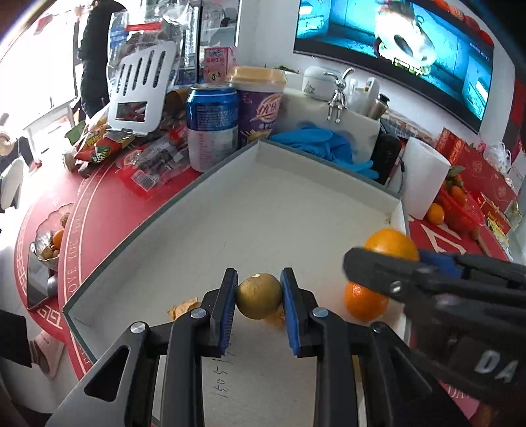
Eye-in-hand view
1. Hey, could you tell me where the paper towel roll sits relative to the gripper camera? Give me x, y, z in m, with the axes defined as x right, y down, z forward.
(0.219, -0.075, 0.187)
